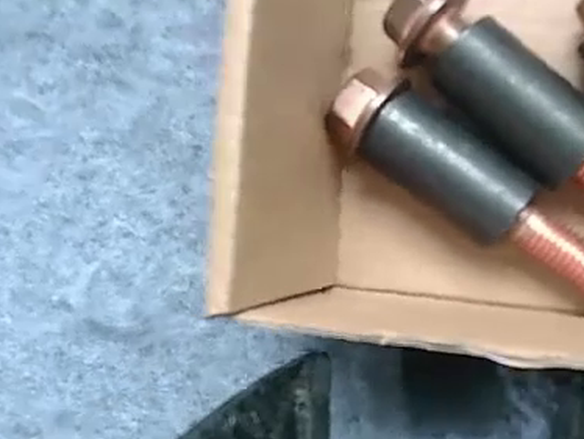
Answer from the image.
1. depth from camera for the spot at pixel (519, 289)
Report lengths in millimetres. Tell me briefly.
Around 144 millimetres.
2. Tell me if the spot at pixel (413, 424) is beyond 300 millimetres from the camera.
no
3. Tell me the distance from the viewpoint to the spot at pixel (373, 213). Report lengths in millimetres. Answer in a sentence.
I'd say 155 millimetres.
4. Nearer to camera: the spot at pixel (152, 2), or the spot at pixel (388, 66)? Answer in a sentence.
It's the spot at pixel (388, 66).
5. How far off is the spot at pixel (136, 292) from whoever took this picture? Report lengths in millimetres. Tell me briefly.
Around 177 millimetres.
